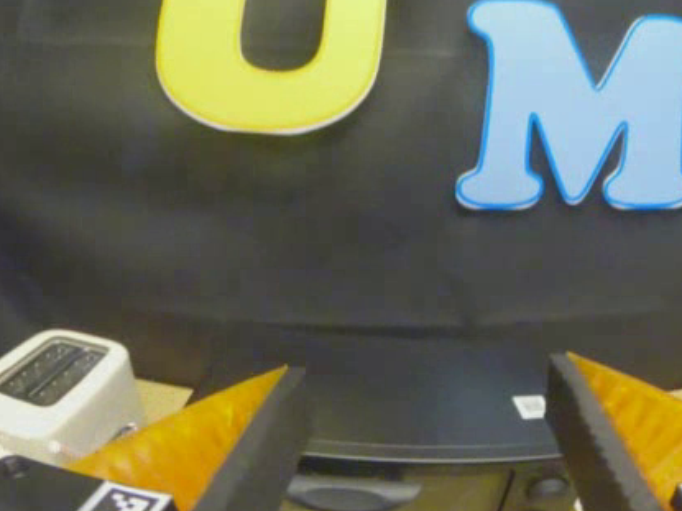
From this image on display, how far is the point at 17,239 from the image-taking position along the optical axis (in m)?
0.696

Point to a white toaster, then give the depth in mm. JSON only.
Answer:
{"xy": [50, 391], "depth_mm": 466}

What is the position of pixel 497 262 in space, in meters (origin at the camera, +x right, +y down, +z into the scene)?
(0.199, 0.014, 0.659)

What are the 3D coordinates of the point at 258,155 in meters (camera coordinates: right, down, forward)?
(-0.102, -0.136, 0.629)

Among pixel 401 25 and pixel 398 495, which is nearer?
pixel 398 495

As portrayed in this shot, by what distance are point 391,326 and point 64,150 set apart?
51.7 centimetres

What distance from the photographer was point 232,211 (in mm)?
656

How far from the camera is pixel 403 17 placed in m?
0.571

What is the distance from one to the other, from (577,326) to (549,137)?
307mm

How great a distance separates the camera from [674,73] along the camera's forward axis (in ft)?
1.825

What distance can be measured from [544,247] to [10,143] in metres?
0.760

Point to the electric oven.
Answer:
[411, 483]

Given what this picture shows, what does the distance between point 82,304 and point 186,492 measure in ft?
2.378

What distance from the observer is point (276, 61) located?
61.0 centimetres

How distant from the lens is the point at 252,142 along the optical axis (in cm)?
62.3

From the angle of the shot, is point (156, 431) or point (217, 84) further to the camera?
point (217, 84)

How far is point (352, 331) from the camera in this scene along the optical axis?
708 mm

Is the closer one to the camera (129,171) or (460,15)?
(460,15)

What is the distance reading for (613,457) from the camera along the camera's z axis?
0.096m
